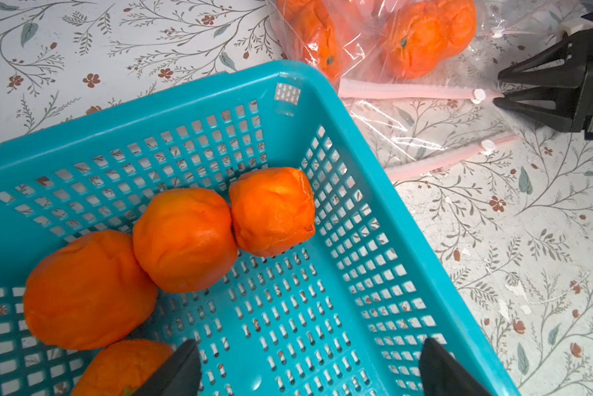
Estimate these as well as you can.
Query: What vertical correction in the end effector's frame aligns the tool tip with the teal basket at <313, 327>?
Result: 11.1 centimeters down
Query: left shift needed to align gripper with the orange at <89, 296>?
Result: Yes
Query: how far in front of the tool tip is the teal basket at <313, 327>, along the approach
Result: 10.0 centimeters
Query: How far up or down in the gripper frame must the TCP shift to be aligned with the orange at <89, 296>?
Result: 3.5 centimeters down
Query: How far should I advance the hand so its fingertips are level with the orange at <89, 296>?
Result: 5.8 centimeters
